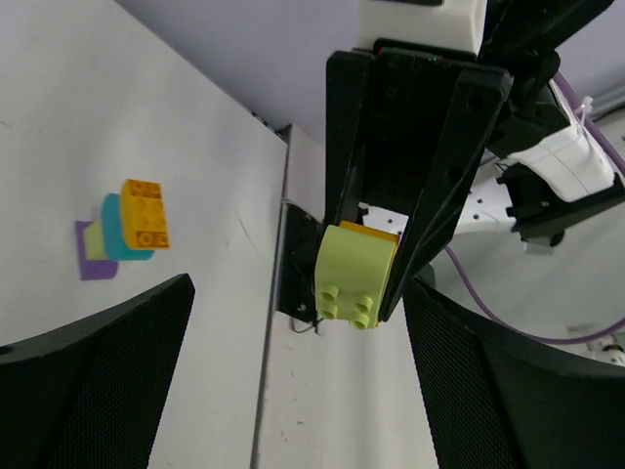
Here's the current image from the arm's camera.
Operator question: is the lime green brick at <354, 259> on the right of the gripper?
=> Yep.
